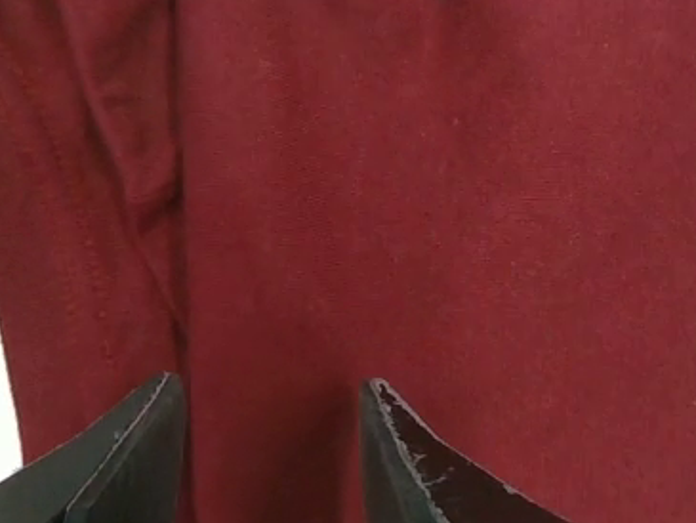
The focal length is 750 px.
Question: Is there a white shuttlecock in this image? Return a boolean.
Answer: false

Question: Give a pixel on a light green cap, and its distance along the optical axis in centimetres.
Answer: not found

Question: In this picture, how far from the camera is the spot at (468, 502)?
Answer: 9 cm

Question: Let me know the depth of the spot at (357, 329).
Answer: 16 cm

